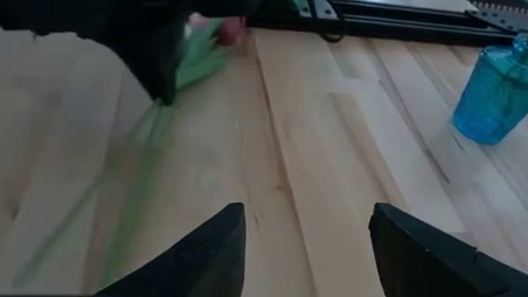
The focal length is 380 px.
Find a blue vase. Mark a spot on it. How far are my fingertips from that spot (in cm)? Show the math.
Where the fingertips would meet: pixel (313, 219), depth ~ 10.9 cm
Blue vase: pixel (511, 82), depth ~ 33.7 cm
Forward = object depth - fingertip depth = 33.7 - 10.9 = 22.8 cm
Right of the fingertips ~ 19.9 cm
Down from the fingertips ~ -8.3 cm
Total distance = sqrt(forward**2 + right**2 + down**2) = sqrt(22.8**2 + 19.9**2 + (-8.3)**2) = 31.4 cm
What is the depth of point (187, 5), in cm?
24.1
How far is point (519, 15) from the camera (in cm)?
315.1
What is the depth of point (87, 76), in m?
0.34
